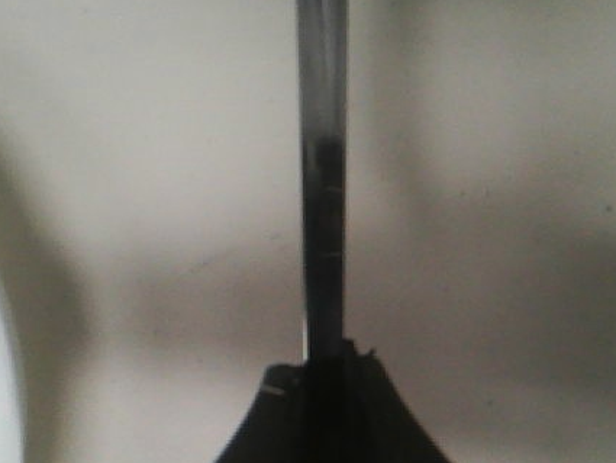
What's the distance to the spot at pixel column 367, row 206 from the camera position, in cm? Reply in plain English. The spot at pixel column 367, row 206 sits 15.9 cm from the camera.
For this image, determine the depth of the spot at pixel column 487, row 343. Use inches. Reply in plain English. The z-distance from the camera to the spot at pixel column 487, row 343 is 6.3 in.
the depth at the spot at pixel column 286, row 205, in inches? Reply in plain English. The camera sees the spot at pixel column 286, row 205 at a depth of 6.3 in.
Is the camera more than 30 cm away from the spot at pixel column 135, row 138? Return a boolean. False
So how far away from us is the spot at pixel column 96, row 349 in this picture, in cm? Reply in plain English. Seen from the camera, the spot at pixel column 96, row 349 lies at a depth of 16.4 cm.
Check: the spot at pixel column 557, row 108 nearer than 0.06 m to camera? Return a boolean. False
